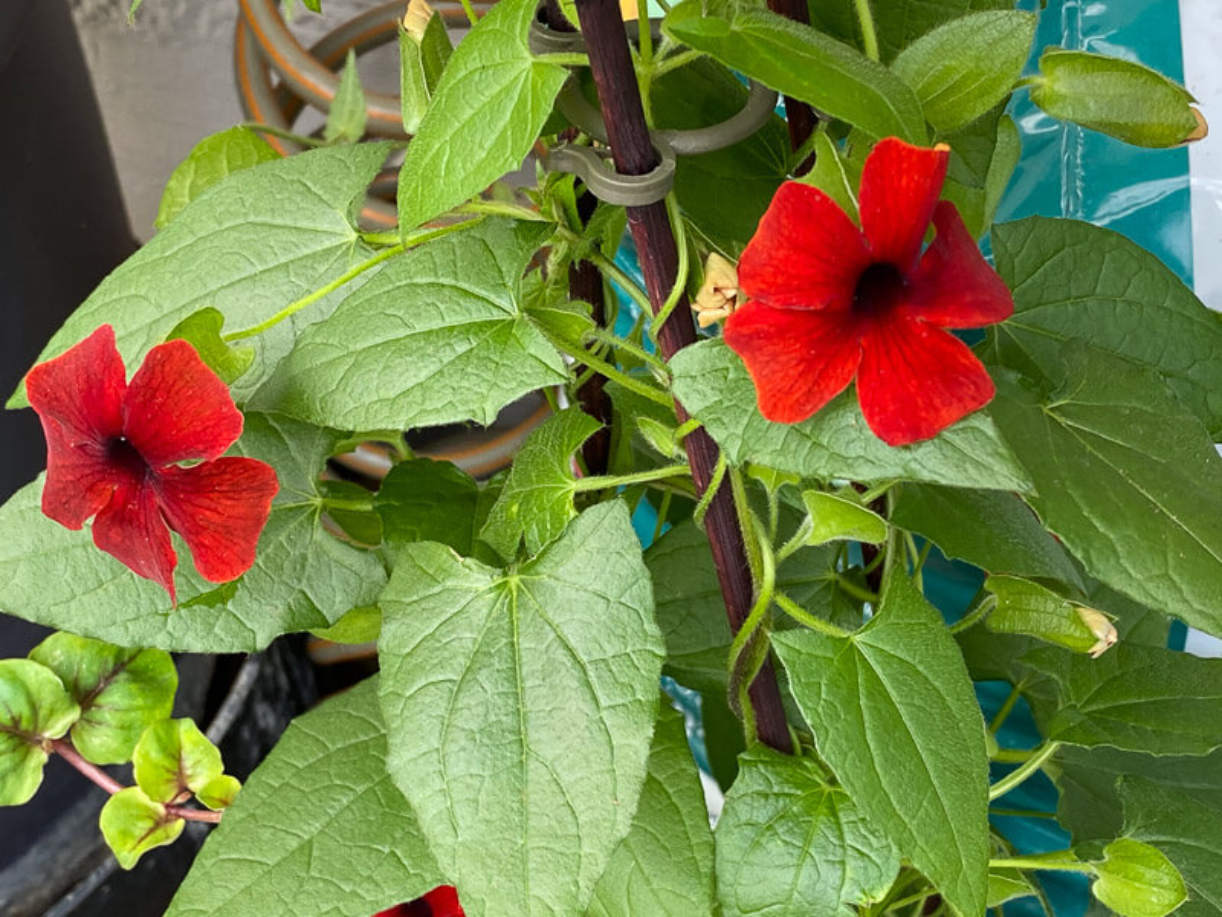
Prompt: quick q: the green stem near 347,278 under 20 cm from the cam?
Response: No

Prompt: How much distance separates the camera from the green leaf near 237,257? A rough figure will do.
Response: 32 cm

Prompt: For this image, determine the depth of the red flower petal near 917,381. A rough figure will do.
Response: 26 cm

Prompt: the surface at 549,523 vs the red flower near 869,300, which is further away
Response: The surface at 549,523

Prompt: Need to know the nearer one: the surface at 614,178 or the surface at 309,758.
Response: The surface at 614,178

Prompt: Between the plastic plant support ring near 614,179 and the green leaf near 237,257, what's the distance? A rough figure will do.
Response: 8 cm

